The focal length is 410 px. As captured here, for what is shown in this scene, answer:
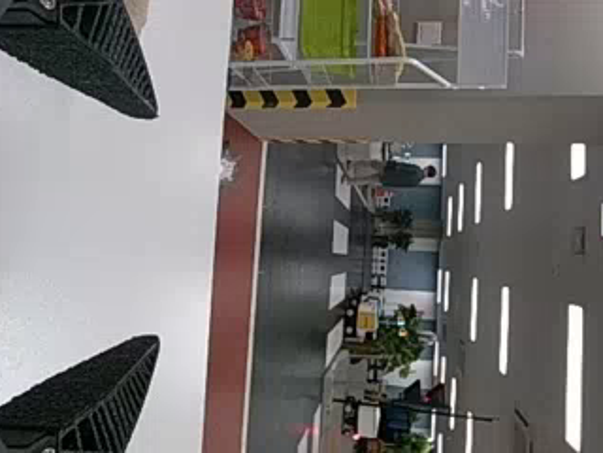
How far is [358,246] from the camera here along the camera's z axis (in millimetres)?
9830

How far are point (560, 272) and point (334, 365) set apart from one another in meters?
4.291

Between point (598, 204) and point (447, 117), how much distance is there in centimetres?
201.8

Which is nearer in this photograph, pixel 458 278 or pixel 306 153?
pixel 306 153

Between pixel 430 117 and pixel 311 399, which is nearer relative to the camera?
pixel 430 117

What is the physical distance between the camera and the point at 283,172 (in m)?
3.783

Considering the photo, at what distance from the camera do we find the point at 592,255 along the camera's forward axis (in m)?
3.412

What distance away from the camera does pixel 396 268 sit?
1052.8 cm

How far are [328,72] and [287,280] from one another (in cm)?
272.2

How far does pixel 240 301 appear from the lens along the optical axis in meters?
2.866

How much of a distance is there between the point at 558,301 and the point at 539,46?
3.082 metres

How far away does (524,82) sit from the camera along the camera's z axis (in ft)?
6.468

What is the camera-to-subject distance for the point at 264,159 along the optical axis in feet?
10.631

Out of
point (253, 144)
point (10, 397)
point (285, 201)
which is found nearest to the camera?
point (10, 397)

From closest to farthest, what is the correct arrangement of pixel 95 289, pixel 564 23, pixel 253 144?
1. pixel 95 289
2. pixel 564 23
3. pixel 253 144

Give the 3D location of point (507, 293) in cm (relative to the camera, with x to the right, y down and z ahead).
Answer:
(313.2, 101.4, 601.4)

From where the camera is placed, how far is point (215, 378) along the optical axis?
99.98 inches

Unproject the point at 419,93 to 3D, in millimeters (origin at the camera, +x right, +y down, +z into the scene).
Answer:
(628, -707, 2135)

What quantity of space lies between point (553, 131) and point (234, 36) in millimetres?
1950

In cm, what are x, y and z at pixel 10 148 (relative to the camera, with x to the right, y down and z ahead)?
(-18.8, -5.1, 27.3)

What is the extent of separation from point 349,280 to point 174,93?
29.182ft

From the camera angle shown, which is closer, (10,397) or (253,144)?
(10,397)

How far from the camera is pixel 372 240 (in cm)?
1094.0
